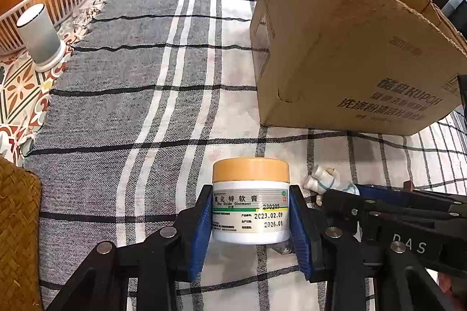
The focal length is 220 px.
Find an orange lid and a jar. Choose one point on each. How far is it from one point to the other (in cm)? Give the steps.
Orange lid: pixel (234, 169), depth ≈ 9.8 cm
Jar: pixel (249, 187), depth ≈ 9.4 cm
Offset across the image ≈ 1.0 cm
Depth offset = 9.8 − 9.4 = 0.4 cm
Straight-line distance = √(offset across the image² + depth offset²) = √(1.0² + 0.4²) = 1.1 cm
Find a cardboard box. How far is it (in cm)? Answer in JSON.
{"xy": [353, 49], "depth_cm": 11.1}
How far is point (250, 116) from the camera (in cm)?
20.3
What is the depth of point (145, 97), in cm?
18.3
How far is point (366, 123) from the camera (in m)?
0.205
